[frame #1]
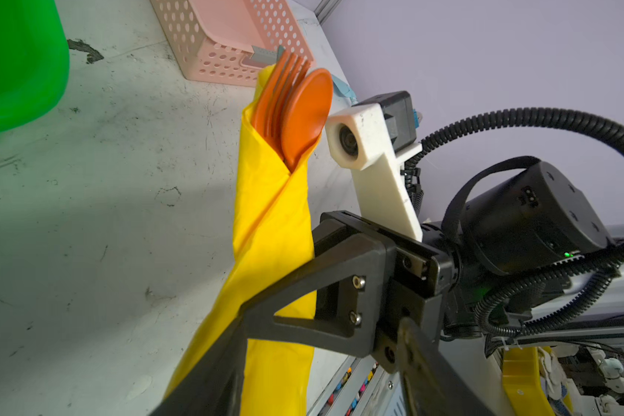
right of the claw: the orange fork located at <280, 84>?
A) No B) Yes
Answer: A
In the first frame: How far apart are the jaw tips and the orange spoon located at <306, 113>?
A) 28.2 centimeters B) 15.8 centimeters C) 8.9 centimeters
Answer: C
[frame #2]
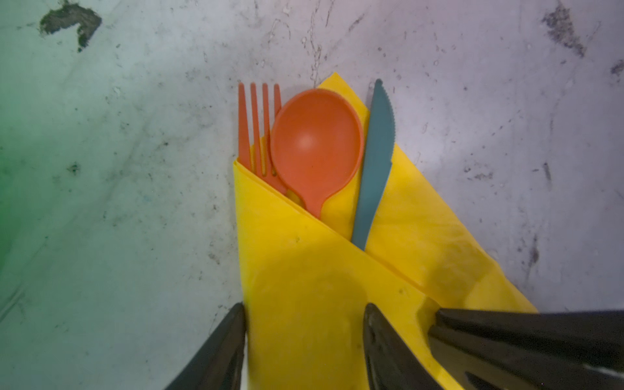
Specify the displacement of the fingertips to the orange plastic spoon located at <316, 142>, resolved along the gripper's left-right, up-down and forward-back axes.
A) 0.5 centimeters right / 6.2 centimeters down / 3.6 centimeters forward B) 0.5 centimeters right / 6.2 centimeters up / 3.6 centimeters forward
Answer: B
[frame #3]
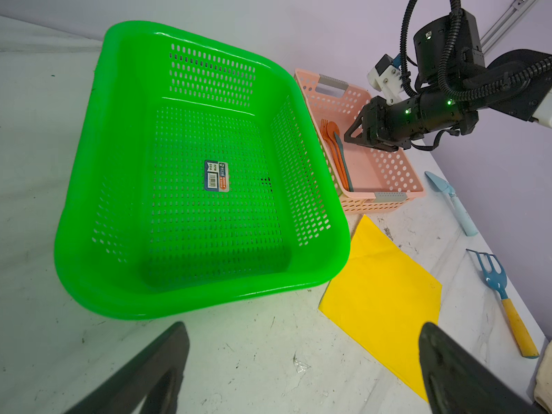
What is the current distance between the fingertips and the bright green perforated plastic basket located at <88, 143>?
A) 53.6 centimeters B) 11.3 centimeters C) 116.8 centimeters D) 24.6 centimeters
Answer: D
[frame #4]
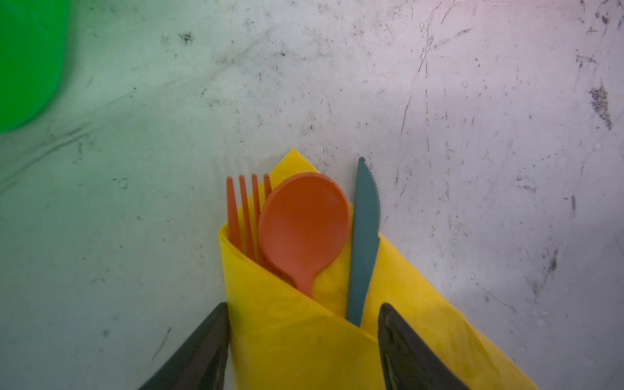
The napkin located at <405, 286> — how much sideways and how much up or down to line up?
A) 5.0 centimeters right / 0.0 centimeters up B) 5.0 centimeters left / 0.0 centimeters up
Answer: A
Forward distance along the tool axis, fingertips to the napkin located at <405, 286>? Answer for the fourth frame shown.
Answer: 1.5 centimeters.
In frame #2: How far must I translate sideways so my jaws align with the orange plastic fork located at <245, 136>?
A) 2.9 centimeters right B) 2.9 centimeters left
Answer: B
